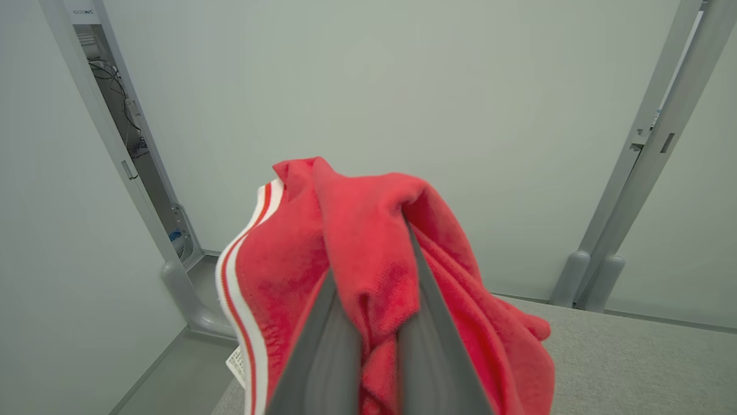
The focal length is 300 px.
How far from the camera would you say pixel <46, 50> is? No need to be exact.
34 centimeters.
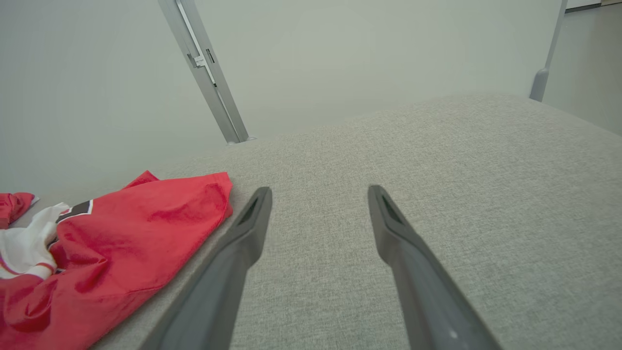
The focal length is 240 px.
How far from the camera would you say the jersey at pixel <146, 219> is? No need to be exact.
23 centimeters.
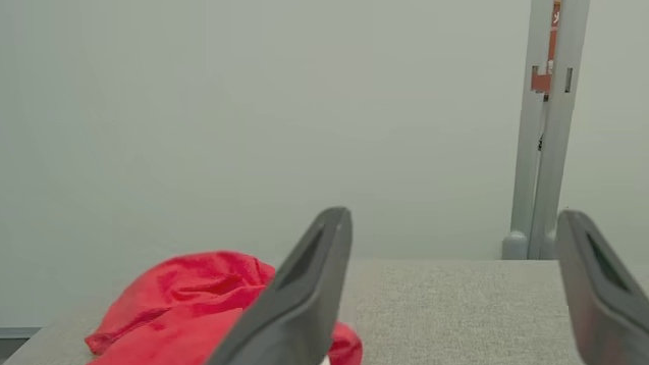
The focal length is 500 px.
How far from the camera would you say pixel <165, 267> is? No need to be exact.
41 centimeters.
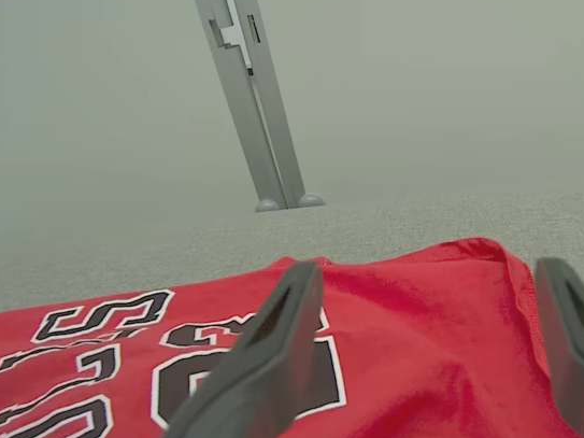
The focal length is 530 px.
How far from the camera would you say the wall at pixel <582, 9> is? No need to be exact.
62 centimeters.
